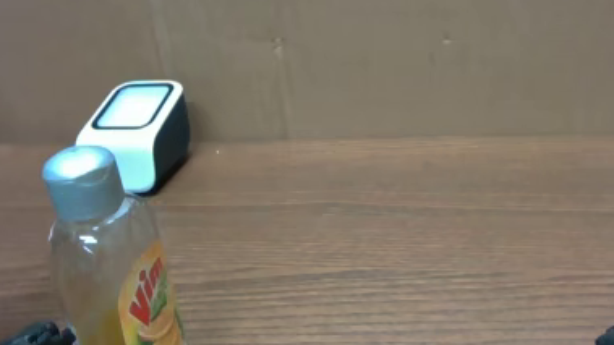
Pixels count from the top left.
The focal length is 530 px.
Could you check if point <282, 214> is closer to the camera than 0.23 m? no
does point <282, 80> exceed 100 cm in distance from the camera no
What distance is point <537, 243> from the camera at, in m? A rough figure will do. around 0.41 m
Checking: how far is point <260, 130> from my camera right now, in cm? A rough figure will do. around 66 cm
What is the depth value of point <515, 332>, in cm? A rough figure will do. around 33 cm
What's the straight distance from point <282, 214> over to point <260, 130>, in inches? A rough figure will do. around 8 in
